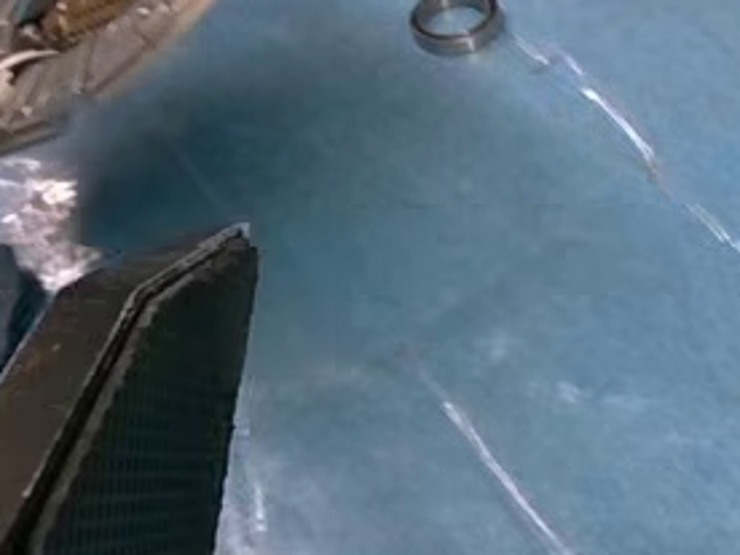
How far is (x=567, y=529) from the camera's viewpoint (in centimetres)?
15.1

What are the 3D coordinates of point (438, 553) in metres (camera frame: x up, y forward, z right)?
(-0.038, 0.154, 0.010)

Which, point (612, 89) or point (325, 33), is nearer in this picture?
point (612, 89)

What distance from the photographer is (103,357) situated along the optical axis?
0.243ft

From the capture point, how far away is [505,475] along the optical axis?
0.159m

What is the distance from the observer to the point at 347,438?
16.8cm

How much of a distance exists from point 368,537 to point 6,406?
0.308 ft

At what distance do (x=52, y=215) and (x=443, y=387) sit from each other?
0.091 metres

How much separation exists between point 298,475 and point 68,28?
0.084 m

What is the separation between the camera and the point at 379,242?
0.193 m

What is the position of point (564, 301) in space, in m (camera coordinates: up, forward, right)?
(-0.004, 0.176, 0.033)

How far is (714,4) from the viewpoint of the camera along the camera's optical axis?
21.4 centimetres

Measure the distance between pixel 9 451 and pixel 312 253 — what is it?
0.129 m

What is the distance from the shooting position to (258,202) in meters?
0.206

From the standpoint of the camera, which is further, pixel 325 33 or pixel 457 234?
pixel 325 33

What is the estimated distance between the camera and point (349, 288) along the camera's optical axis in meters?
0.188

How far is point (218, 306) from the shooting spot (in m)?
0.091

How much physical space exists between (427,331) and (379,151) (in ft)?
0.152

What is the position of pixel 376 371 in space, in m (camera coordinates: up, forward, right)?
(-0.015, 0.175, 0.002)

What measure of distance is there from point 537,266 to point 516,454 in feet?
0.119
